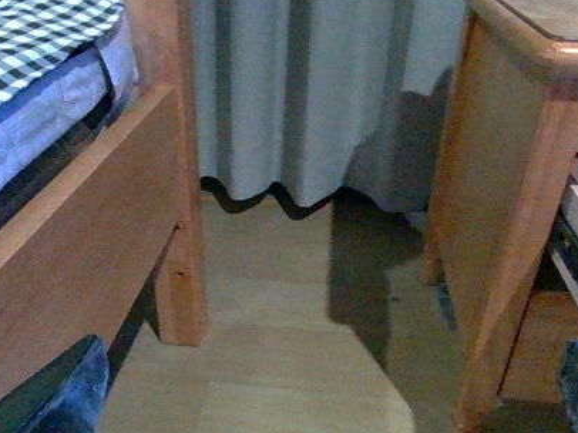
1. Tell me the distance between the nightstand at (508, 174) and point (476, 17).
269 millimetres
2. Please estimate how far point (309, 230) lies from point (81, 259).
723 millimetres
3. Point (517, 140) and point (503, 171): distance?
41 millimetres
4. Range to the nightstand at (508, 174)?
521 millimetres
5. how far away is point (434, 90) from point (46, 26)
687 millimetres
